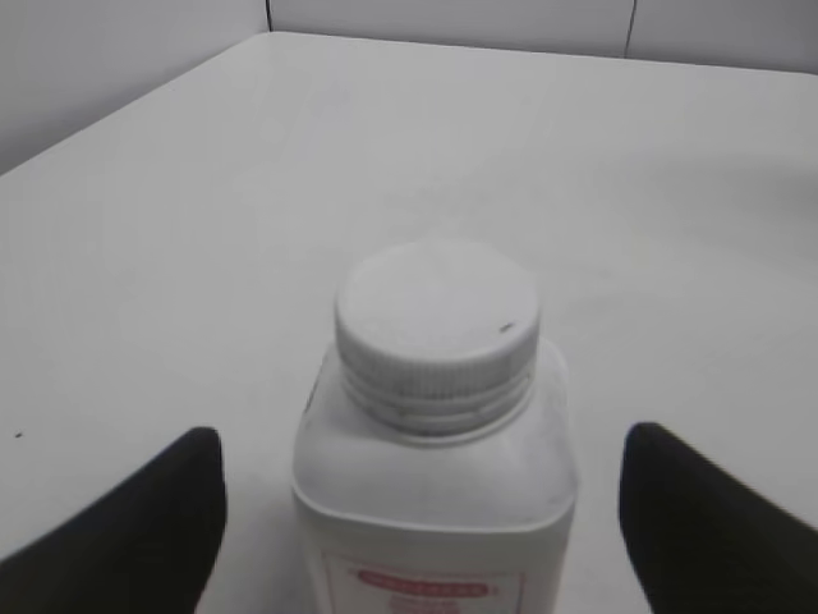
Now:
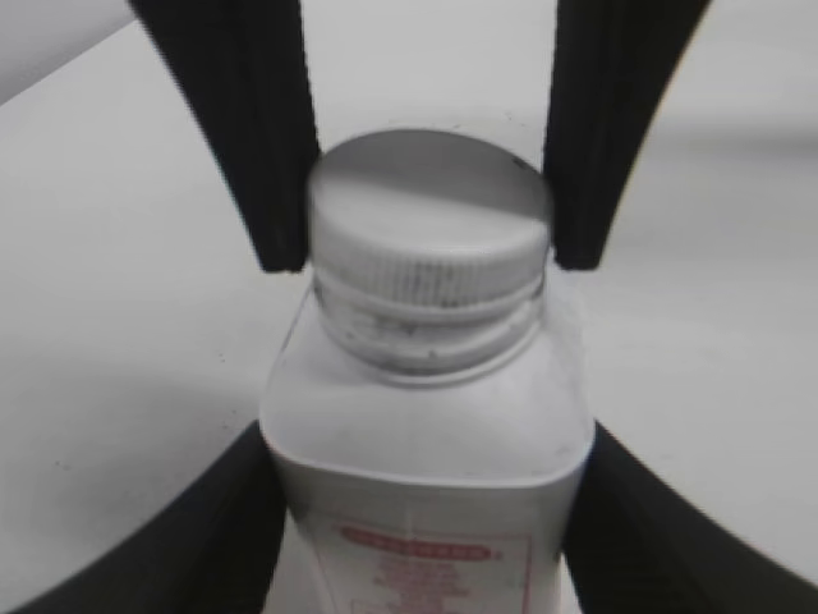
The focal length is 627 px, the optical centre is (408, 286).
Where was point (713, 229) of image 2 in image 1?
[710, 320]
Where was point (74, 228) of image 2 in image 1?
[119, 270]
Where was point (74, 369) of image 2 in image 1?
[110, 403]
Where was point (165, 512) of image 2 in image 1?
on the gripper
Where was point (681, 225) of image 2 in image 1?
[681, 314]
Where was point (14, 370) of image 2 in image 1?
[55, 399]
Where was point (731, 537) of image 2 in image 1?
on the gripper
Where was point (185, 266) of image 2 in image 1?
[219, 315]
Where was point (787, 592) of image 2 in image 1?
on the gripper
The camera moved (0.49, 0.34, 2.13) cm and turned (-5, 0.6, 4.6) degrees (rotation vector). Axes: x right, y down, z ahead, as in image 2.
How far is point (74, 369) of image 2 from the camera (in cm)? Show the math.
Same point in image 1: (110, 403)
Lens distortion: small
Corrected for the turn = (110, 403) rotated by (5, -0.6, -4.6) degrees = (114, 371)
Parallax in x = 114 - 74 = 40 px
Pixels from centre = 114 - 408 = -294 px
Depth = (focal length * move right - pixels from centre * move ahead) / parallax = (627 * 0.49 - (-294) * 2.13) / 40 = (307.23 - (-626.22)) / 40 = 933.45 / 40 = 23.3 cm
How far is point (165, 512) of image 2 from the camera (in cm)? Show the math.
Same point in image 1: it moves with the camera, so can't triangulate
Depth ≈ 8.8 cm
